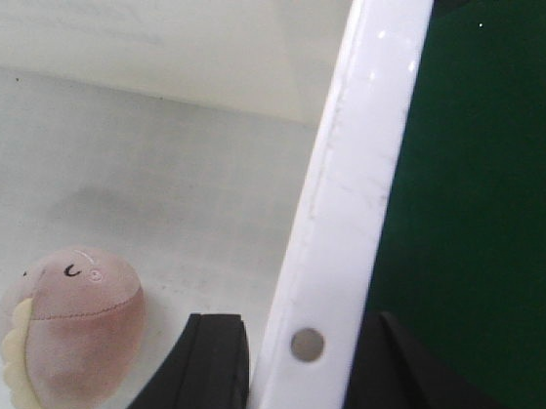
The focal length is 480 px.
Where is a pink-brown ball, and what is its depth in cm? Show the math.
Pixel: (68, 333)
Endpoints: (53, 253), (91, 408)
Apparent span = √((91 − 53)² + (408 − 253)²) = 160 px
Physical span ≈ 8.5 cm
Depth = focal length × physical span / apparent span = 480 × 8.5 / 160 = 25.5 cm
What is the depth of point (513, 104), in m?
0.417
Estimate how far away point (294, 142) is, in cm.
33.6
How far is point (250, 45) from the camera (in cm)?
23.9
